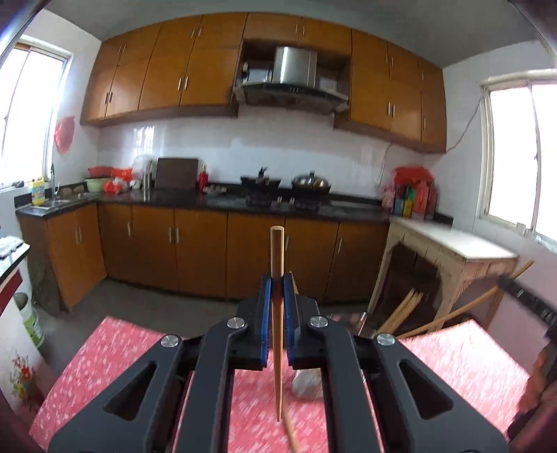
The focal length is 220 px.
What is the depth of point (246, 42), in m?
1.25
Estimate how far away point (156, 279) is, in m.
1.47
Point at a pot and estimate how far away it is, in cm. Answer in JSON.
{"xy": [310, 183], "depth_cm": 154.4}
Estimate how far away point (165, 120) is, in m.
1.67
